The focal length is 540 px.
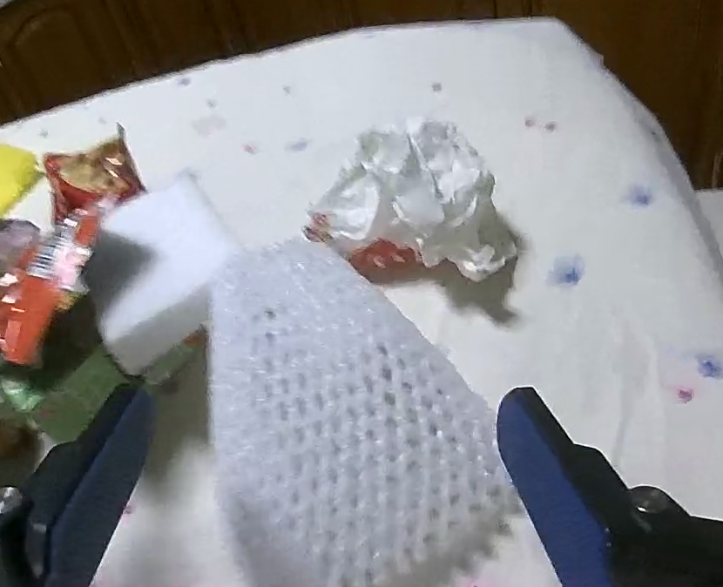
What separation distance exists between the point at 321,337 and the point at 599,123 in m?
0.218

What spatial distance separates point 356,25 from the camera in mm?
1038

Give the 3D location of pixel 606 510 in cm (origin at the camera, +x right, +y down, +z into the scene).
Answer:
(3.9, 3.5, 7.4)

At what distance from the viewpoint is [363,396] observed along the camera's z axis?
0.156 m

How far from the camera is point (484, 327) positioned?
0.212m

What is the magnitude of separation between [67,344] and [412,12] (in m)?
0.936

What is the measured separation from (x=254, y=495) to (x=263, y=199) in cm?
19.0

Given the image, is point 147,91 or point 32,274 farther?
point 147,91

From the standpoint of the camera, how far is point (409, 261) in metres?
0.243

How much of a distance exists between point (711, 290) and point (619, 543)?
17.5 cm

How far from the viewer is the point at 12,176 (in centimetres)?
37.3

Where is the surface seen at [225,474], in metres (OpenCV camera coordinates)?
(-0.040, 0.055, 0.152)

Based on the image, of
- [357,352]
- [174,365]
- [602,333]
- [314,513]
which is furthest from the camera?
[174,365]

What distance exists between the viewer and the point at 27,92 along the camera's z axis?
1.085 meters

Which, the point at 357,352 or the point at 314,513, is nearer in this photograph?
the point at 314,513

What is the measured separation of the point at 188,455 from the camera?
0.198m

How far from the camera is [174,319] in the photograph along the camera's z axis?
0.582 ft

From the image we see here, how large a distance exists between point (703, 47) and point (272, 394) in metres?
0.718

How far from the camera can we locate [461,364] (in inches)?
8.00

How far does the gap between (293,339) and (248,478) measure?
4.5cm

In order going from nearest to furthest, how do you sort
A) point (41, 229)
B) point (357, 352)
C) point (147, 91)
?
point (357, 352) < point (41, 229) < point (147, 91)

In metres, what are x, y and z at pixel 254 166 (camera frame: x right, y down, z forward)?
(-0.066, -0.078, 0.321)

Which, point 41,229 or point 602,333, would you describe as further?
point 41,229
